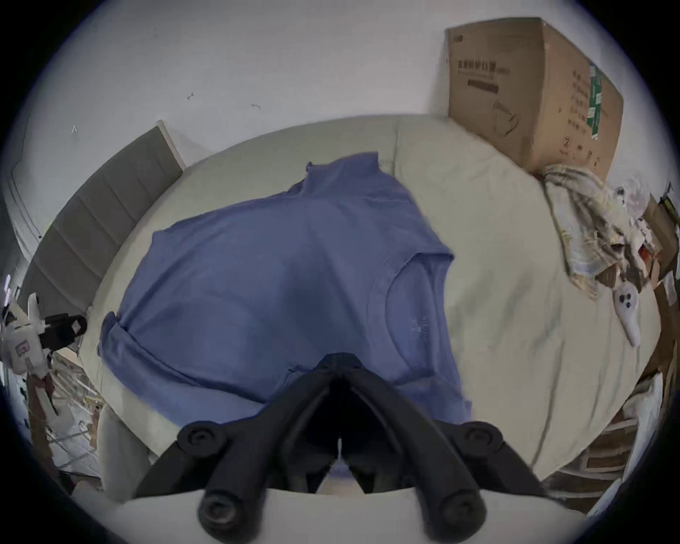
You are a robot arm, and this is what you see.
Is the distance from the camera to point (486, 199) smaller than the distance from the camera to point (450, 371)? (Y/N)
N
need distance point (356, 311) to point (240, 359)
The Euclidean distance from point (356, 311) to point (240, 359) measures 13.4 cm.
distance camera point (205, 143)
In camera coordinates, point (205, 143) has a depth of 80.8 cm.
At what distance from the camera does point (240, 359) appear?
Measured from the camera, point (240, 359) is 18.5 cm away.
Depth to point (271, 268), please.
Along the camera's viewing axis, point (271, 268) is 24.6 cm out.
